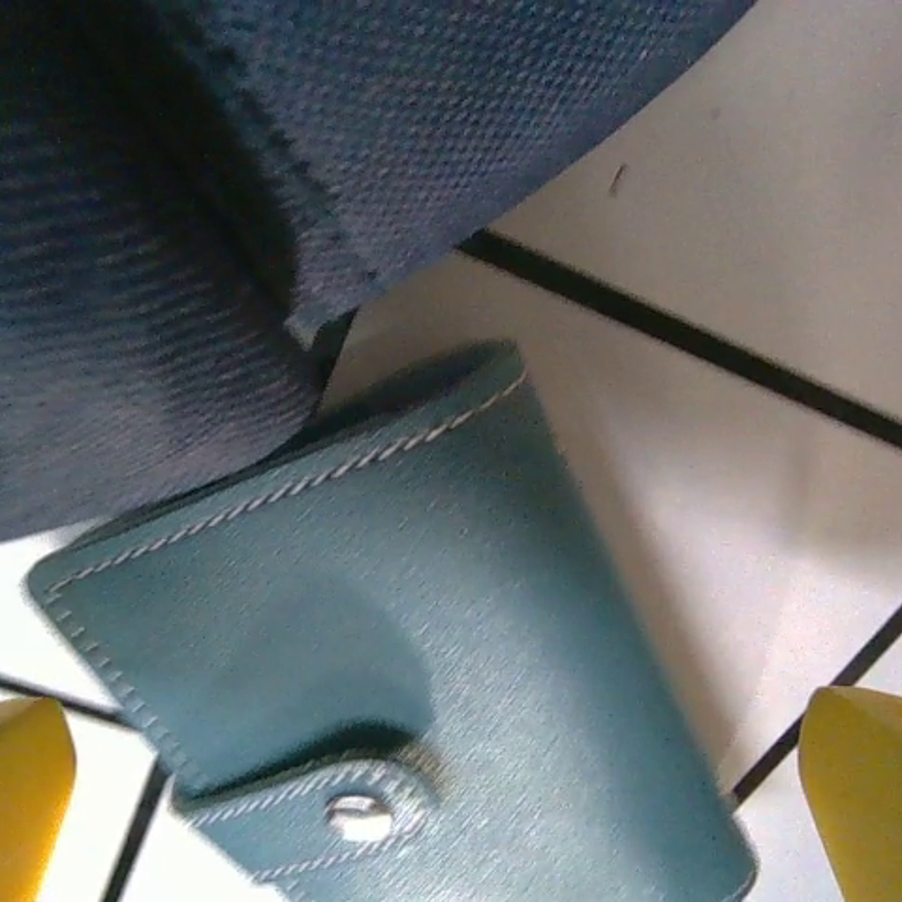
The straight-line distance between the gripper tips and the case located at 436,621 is 14mm.
